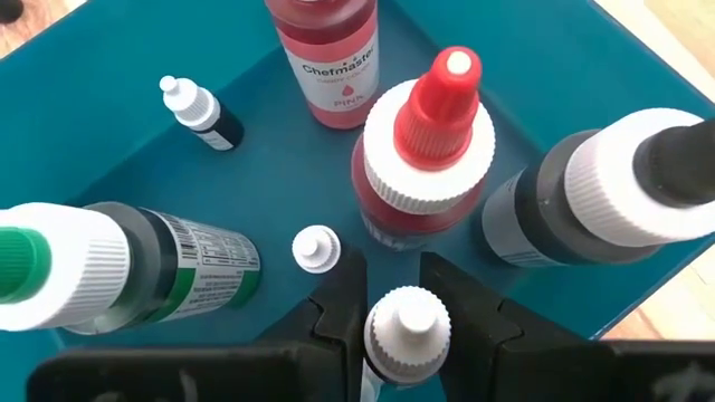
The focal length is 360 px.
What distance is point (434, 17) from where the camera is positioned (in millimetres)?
177

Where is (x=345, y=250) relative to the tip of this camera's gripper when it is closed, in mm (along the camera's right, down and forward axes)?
(-16, 3, 53)

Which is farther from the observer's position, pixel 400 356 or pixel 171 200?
pixel 171 200

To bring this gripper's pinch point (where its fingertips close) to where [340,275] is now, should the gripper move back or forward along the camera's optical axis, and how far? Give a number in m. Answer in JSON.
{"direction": "back", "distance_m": 0.021}

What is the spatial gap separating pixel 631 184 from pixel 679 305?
129 mm

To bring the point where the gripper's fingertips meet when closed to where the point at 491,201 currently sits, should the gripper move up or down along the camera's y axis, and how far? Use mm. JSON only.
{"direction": "up", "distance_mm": 19}

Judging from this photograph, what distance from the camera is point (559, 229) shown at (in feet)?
0.29

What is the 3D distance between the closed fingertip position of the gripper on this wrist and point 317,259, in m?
0.03

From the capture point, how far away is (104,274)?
0.08 m

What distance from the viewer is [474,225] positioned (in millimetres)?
166

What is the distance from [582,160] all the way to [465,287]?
38mm

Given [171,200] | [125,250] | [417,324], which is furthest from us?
[171,200]

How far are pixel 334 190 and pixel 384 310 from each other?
4.16 inches

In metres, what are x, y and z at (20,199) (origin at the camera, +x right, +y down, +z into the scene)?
(-0.151, -0.002, 0.161)

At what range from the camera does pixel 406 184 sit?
73 millimetres

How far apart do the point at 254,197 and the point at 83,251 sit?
0.10m

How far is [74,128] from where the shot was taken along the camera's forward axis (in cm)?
15.3

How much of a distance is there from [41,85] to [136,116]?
1.48 inches

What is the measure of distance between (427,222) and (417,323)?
29 mm

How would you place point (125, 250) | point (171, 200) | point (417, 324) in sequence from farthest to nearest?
point (171, 200) > point (125, 250) > point (417, 324)

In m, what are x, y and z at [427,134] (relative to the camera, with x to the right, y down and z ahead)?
(0.012, -0.012, 0.063)

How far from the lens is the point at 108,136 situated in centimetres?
16.7

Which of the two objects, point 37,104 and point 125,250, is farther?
point 37,104

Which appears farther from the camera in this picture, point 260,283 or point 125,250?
point 260,283

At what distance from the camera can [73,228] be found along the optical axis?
77 mm

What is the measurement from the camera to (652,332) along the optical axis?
15.4cm

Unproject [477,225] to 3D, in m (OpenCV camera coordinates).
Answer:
(0.054, 0.010, 0.163)
